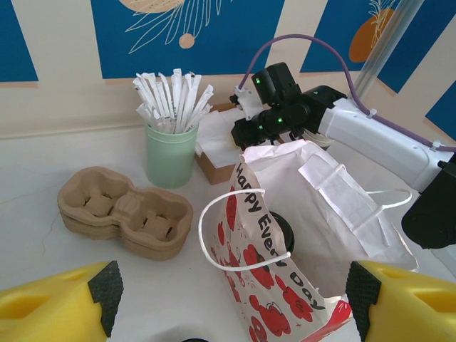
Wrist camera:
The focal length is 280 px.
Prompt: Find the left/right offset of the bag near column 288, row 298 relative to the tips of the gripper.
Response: For the bag near column 288, row 298: 2.5 inches right.

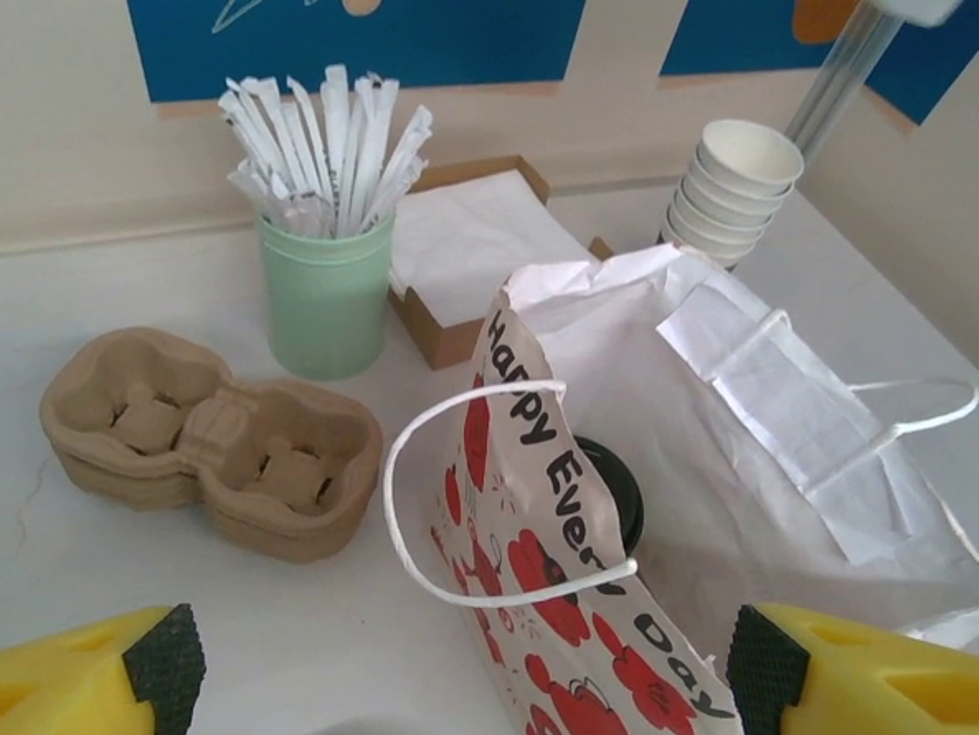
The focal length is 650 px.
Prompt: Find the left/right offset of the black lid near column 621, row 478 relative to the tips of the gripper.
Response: For the black lid near column 621, row 478: 3.9 inches right.

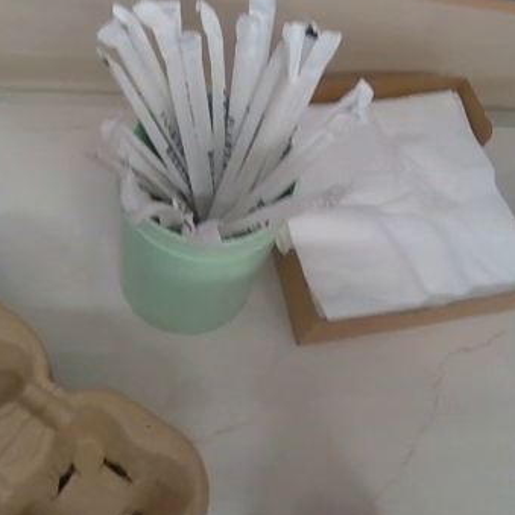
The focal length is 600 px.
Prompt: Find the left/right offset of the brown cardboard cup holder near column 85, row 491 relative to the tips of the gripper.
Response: For the brown cardboard cup holder near column 85, row 491: 3.4 inches left.

